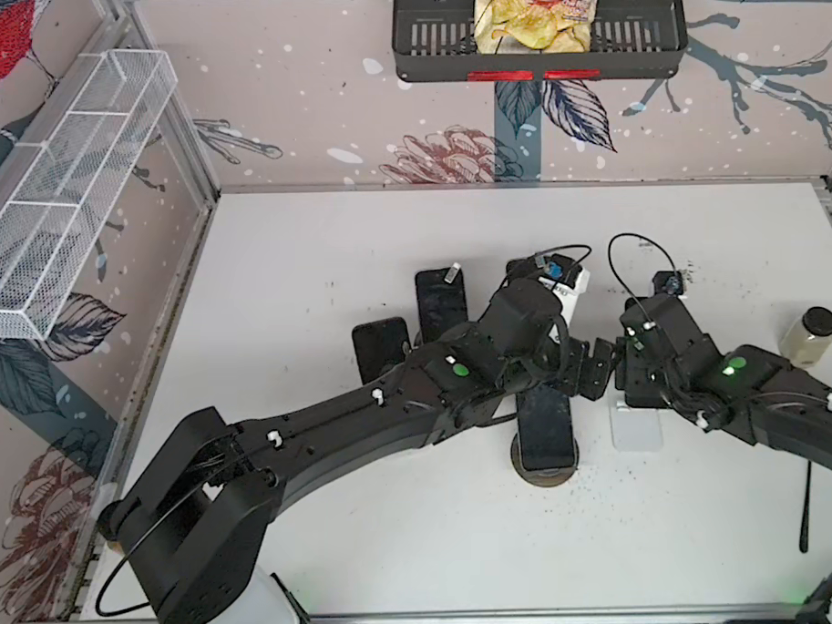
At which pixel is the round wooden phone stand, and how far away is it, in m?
(546, 478), 0.876 m
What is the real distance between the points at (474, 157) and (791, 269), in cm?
58.7
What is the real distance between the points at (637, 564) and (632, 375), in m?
0.24
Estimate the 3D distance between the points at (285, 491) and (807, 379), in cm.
44.5
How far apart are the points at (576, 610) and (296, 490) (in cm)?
49.0
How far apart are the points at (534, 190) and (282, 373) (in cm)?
55.9
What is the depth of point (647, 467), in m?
0.90
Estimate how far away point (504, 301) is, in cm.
62.3
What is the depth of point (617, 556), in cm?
83.1
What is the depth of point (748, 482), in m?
0.87
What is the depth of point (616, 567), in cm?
80.8
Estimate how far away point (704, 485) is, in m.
0.88
